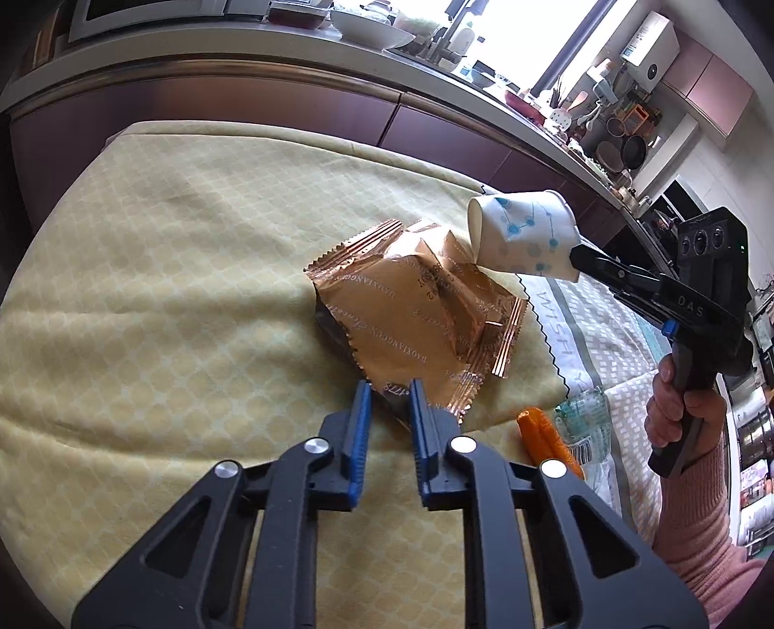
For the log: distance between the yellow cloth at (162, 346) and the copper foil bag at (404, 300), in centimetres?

11.2

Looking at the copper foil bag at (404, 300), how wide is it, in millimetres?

101

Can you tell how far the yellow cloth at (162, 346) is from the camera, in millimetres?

97

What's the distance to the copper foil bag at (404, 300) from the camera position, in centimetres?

14.1

